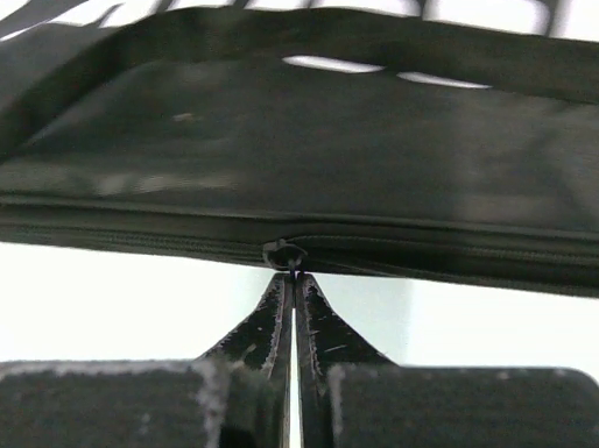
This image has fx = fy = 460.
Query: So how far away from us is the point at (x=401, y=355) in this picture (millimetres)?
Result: 193mm
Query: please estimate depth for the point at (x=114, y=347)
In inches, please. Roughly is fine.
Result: 10in
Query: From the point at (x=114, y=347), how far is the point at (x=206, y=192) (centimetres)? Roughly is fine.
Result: 13cm
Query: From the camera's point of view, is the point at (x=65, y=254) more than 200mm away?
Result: yep
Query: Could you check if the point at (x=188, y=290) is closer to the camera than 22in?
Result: yep
